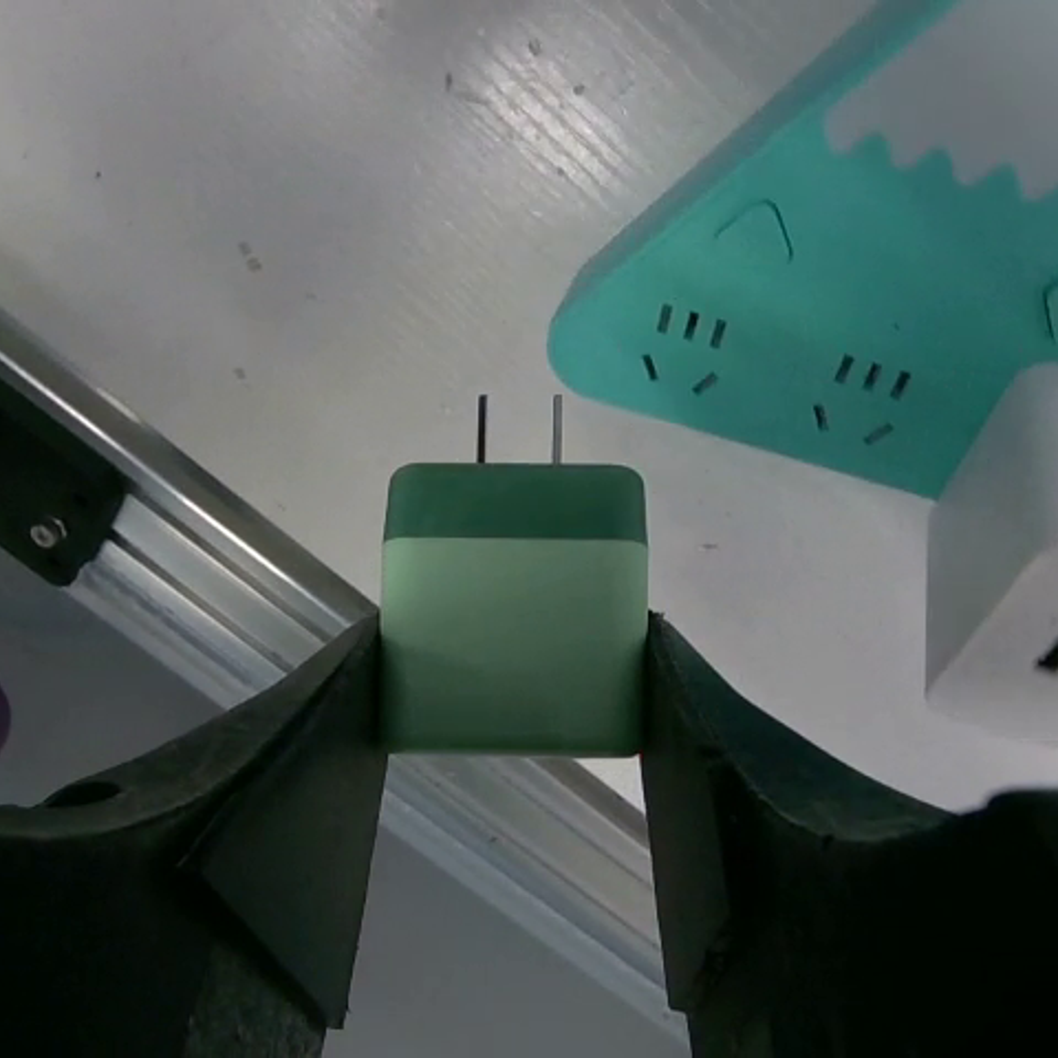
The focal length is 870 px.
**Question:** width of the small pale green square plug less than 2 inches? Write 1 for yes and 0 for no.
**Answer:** 1

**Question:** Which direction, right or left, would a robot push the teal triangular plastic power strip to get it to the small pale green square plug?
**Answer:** Left

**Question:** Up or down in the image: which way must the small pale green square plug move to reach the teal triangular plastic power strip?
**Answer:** Up

